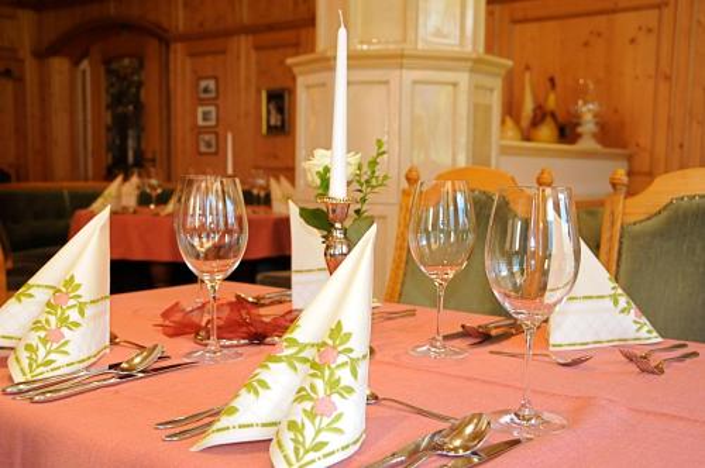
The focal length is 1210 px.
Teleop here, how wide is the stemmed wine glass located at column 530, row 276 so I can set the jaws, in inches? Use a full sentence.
Side to side, the width of the stemmed wine glass located at column 530, row 276 is about 3.4 inches.
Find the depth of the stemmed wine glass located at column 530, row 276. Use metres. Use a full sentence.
The depth of the stemmed wine glass located at column 530, row 276 is 1.186 metres.
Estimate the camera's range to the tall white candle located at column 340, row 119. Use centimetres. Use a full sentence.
The tall white candle located at column 340, row 119 has a depth from the camera of 130.6 centimetres.
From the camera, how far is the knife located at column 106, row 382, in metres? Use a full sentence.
Relative to the camera, the knife located at column 106, row 382 sits at a depth of 1.286 metres.
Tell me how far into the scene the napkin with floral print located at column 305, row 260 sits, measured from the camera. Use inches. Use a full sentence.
The estimated depth of the napkin with floral print located at column 305, row 260 from the camera is 65.0 inches.
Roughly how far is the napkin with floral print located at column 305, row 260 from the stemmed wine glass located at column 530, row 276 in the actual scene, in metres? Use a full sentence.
From the napkin with floral print located at column 305, row 260 to the stemmed wine glass located at column 530, row 276 it is 0.524 metres.
